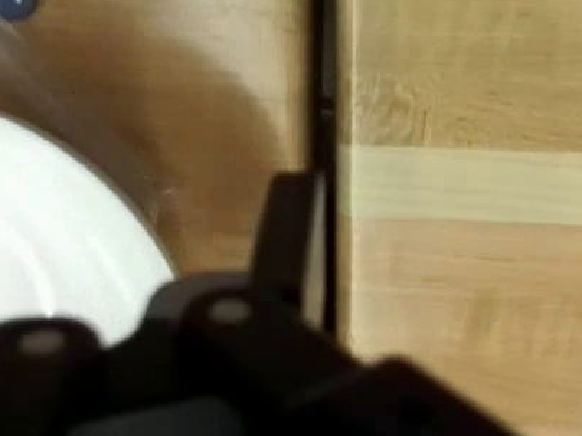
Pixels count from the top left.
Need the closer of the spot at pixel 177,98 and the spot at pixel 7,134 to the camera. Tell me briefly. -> The closer one is the spot at pixel 7,134.
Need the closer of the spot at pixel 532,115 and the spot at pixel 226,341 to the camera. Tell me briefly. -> The closer one is the spot at pixel 226,341.
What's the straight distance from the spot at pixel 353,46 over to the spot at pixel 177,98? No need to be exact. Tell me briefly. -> About 6 cm, straight-line.
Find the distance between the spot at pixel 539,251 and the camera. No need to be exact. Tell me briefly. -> 37 cm from the camera.
